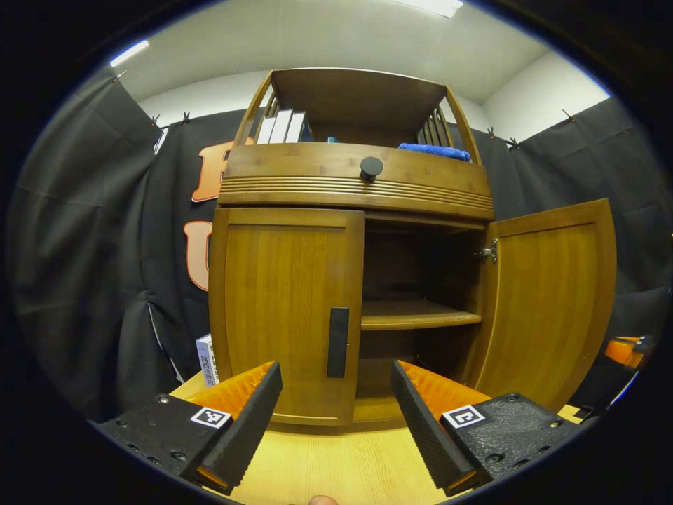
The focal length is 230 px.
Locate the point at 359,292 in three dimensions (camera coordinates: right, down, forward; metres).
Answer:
(0.039, 0.077, 0.376)

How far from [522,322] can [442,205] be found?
0.292 meters

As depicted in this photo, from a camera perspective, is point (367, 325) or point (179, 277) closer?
point (367, 325)

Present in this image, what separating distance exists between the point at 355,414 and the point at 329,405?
11.4 cm

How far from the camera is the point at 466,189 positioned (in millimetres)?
390

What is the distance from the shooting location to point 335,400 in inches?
13.93

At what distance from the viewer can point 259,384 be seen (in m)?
0.109

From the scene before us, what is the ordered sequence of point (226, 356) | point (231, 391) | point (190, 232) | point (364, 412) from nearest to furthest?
point (231, 391)
point (226, 356)
point (364, 412)
point (190, 232)

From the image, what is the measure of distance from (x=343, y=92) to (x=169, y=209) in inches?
35.70

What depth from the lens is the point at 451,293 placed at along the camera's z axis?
1.766 feet

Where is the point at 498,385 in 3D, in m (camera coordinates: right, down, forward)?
(0.316, 0.293, 0.275)

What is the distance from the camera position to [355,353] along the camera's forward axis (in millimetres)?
360

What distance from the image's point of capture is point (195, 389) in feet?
1.622

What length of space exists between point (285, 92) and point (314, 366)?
928 millimetres

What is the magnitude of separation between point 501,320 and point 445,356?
0.916 feet

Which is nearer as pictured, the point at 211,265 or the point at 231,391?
the point at 231,391

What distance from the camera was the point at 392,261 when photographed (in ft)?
2.372

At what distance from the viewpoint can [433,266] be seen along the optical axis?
662 millimetres

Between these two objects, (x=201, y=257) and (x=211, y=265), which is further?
(x=201, y=257)

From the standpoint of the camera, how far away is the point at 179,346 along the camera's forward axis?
2.634 ft

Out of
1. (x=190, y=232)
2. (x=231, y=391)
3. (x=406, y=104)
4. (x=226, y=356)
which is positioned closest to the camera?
(x=231, y=391)

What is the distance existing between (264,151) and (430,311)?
55.0 centimetres

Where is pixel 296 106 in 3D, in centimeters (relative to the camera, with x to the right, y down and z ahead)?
(-15.6, -63.6, 68.1)
